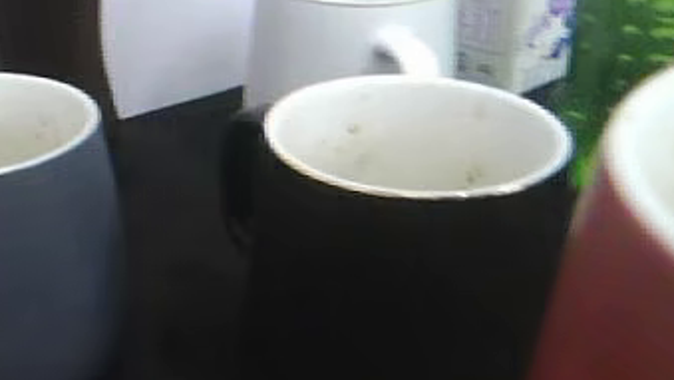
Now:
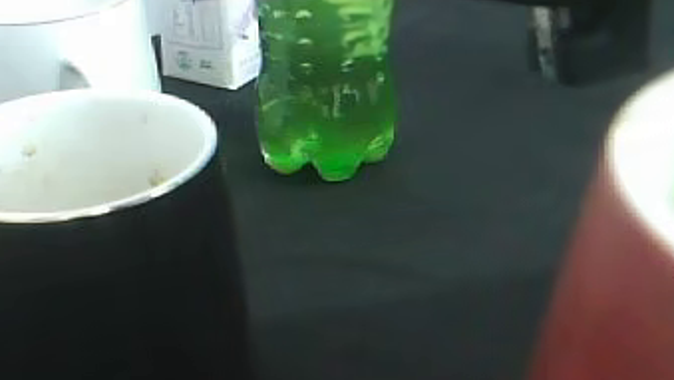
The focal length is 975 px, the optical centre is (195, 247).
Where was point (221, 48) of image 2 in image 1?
[504, 54]
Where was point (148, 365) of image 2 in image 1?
[468, 356]
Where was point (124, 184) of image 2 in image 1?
[442, 174]
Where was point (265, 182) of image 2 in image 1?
hidden
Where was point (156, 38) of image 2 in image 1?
hidden
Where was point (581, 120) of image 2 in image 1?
out of view
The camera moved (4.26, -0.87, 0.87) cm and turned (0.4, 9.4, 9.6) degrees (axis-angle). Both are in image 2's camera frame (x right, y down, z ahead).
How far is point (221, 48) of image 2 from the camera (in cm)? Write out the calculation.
Same point in image 1: (504, 54)
Lens distortion: small
Without the rotation = (504, 54) rotated by (-0.4, -9.4, -9.6) degrees = (302, 34)
Disparity in x = 302 - 221 = 81 px
Pixels from centre = 302 - 195 = 107 px
Depth = (focal length × move right - pixels from centre × move ahead) / disparity = (975 × 4.26 - 107 × 0.87) / 81 = (4153.5 - 93.09) / 81 = 4060.41 / 81 = 50.1 cm
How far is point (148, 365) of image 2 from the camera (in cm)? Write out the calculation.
Same point in image 1: (468, 356)
Lens distortion: small
Without the rotation = (468, 356) rotated by (-0.4, -9.4, -9.6) degrees = (317, 327)
Disparity in x = 317 - 148 = 169 px
Pixels from centre = 317 - 195 = 122 px
Depth = (focal length × move right - pixels from centre × move ahead) / disparity = (975 × 4.26 - 122 × 0.87) / 169 = (4153.5 - 106.14) / 169 = 4047.36 / 169 = 23.9 cm
